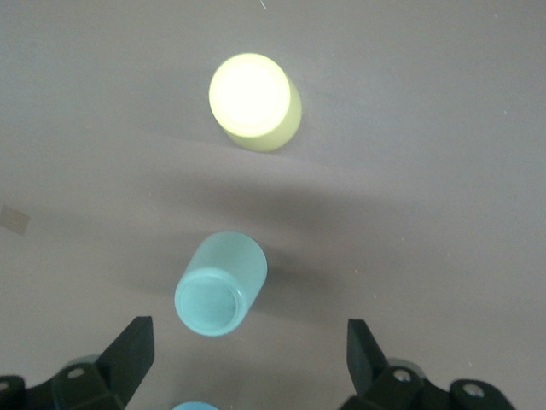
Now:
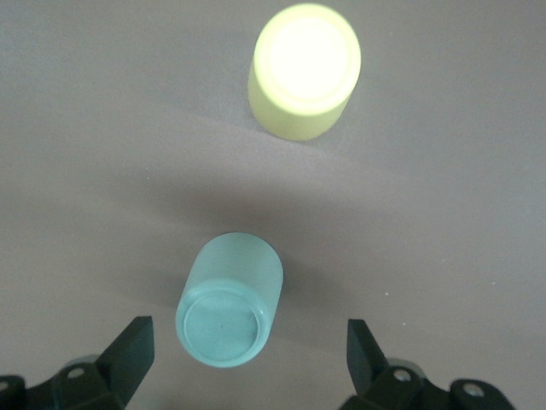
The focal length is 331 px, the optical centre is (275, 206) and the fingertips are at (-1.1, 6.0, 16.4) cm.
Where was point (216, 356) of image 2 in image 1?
[205, 326]
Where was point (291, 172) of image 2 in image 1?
[264, 178]
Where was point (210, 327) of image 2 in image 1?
[199, 305]
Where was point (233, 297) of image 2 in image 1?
[216, 281]
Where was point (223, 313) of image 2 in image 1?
[209, 294]
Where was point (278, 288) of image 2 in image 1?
[261, 275]
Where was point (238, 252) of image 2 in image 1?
[223, 246]
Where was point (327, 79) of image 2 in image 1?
[265, 107]
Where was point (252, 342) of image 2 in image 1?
[232, 315]
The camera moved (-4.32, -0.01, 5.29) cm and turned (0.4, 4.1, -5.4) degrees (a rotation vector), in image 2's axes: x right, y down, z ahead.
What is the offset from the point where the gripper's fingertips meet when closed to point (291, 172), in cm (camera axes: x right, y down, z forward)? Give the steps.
Match in image 1: (264, 178)
Lens distortion: small
Corrected for the turn = (264, 178) rotated by (-0.4, -4.1, 5.4) degrees = (243, 178)
Parallax in x = 243 - 291 = -48 px
Pixels from centre = 243 - 275 = -32 px
Depth = (focal length × move right - pixels from centre × move ahead) / parallax = (331 × (-4.32) - (-32) × 5.29) / (-48) = (-1429.92 - (-169.28)) / (-48) = -1260.64 / (-48) = 26.3 cm
Right of the camera = (x - centre x) × depth / focal length = (291 - 275) × 26.3 / 331 = 1.3 cm
Down from the camera = (y - centre y) × depth / focal length = (172 - 206) × 26.3 / 331 = -2.7 cm
From the fingertips = (right, down, depth) - fingertips = (1.3, -2.7, 26.3) - (-1.1, 6.0, 16.4) = (2.4, -8.7, 9.9) cm
Would closing now pinch that exact spot? no
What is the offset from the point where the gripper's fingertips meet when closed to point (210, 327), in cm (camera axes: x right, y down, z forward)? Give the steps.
Match in image 1: (199, 305)
Lens distortion: small
Corrected for the turn = (199, 305) rotated by (-0.4, -4.1, 5.4) degrees = (164, 301)
Parallax in x = 164 - 210 = -46 px
Pixels from centre = 164 - 275 = -111 px
Depth = (focal length × move right - pixels from centre × move ahead) / parallax = (331 × (-4.32) - (-111) × 5.29) / (-46) = (-1429.92 - (-587.19)) / (-46) = -842.73 / (-46) = 18.3 cm
Right of the camera = (x - centre x) × depth / focal length = (210 - 275) × 18.3 / 331 = -3.6 cm
Down from the camera = (y - centre y) × depth / focal length = (327 - 206) × 18.3 / 331 = 6.7 cm
From the fingertips = (right, down, depth) - fingertips = (-3.6, 6.7, 18.3) - (-1.1, 6.0, 16.4) = (-2.5, 0.7, 1.9) cm
Would closing now pinch that exact spot? no
